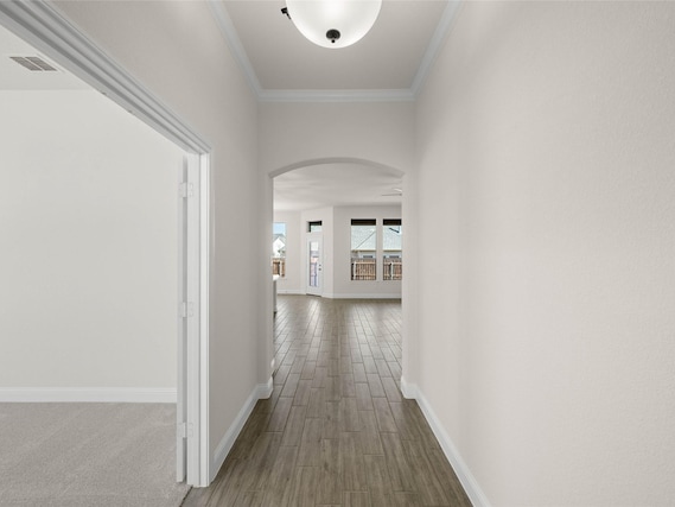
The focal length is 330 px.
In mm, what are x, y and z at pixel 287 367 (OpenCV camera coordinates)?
(-631, 1438, 4208)

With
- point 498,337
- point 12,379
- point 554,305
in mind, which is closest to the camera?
point 554,305

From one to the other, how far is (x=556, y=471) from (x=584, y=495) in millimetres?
133

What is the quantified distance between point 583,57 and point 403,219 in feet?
7.85

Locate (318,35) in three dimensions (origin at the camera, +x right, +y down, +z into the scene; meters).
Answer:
(-0.09, -0.97, 1.49)

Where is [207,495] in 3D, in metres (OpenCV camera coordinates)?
(-0.77, 1.43, 1.97)

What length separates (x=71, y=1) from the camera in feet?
3.29

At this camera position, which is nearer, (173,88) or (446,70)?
(173,88)

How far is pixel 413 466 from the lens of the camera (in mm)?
2268

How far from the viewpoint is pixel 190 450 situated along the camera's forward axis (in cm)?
204

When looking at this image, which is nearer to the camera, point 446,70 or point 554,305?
point 554,305

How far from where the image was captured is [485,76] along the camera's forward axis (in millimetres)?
1787

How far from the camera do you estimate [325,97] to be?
11.1 feet

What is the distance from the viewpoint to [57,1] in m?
0.95

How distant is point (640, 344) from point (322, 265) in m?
10.5

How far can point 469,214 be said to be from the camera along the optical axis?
6.64 feet

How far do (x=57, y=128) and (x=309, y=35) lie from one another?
3.04 m

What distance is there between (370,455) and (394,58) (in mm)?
3125

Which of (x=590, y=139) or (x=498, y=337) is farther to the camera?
(x=498, y=337)

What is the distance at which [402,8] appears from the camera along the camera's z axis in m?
2.27

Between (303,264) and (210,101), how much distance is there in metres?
9.83

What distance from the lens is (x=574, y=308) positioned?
3.70 ft

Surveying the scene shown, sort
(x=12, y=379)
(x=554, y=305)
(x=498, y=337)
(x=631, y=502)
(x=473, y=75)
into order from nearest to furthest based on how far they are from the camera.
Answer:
1. (x=631, y=502)
2. (x=554, y=305)
3. (x=498, y=337)
4. (x=473, y=75)
5. (x=12, y=379)
